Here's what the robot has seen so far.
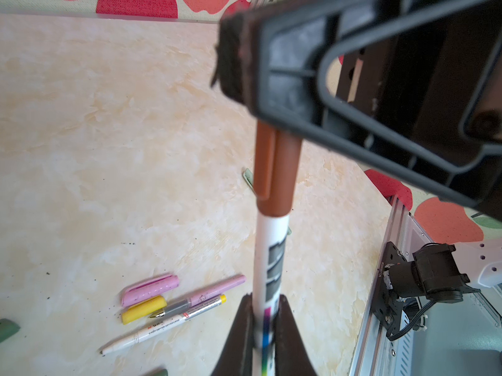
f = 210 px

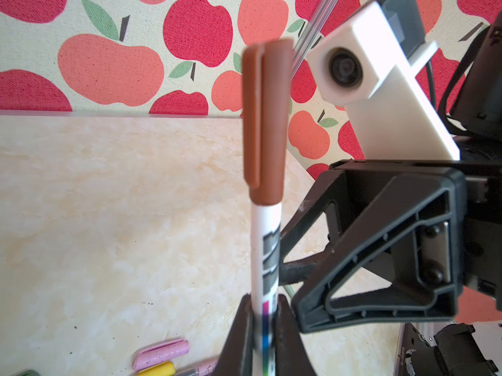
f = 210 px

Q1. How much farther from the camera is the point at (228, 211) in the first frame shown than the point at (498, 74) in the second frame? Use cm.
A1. 24 cm

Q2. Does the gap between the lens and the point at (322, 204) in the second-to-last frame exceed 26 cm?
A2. Yes

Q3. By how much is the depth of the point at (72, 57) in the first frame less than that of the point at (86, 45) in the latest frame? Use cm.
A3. 5 cm

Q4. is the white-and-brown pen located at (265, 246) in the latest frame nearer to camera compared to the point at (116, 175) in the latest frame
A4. Yes

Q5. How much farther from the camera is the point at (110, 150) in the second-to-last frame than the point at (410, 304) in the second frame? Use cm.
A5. 21 cm

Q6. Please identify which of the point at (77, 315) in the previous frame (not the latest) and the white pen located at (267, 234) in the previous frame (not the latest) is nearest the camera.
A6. The white pen located at (267, 234) in the previous frame (not the latest)

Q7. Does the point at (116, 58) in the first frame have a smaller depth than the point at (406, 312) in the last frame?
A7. No

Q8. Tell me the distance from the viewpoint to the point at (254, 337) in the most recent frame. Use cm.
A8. Approx. 8 cm

